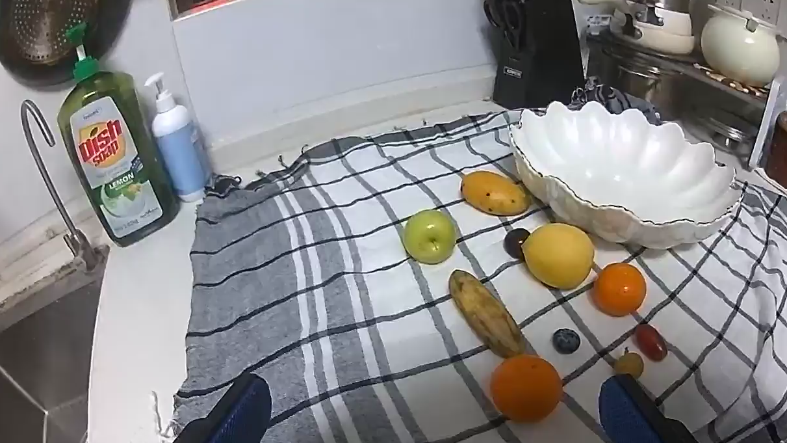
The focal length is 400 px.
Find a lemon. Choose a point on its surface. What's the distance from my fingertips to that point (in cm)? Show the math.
Where the fingertips would meet: pixel (434, 366), depth: about 13.1 cm
Lemon: pixel (560, 253), depth: about 31.7 cm
Ahead = object depth - fingertip depth = 31.7 - 13.1 = 18.6 cm
Right of the fingertips: about 10.3 cm
Down from the fingertips: about -4.2 cm
Straight-line distance = sqrt(ahead^2 + right^2 + down^2) = sqrt(18.6^2 + 10.3^2 + (-4.2)^2) = 21.7 cm
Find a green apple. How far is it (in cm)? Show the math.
Position in the image: (430, 233)
Edge pixels: (423, 262), (436, 209)
Apparent size = sqrt((436 - 423)^2 + (262 - 209)^2) = 55 px
Actual size: about 4.8 cm
Distance = focal length * actual size / apparent size = 400 * 4.8 / 55 = 34.9 cm
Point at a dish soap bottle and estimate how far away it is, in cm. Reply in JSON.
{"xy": [119, 198], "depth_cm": 38.0}
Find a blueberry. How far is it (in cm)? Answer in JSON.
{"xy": [567, 341], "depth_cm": 28.9}
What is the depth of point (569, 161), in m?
0.50
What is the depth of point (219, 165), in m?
0.53
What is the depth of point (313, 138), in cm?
58.8
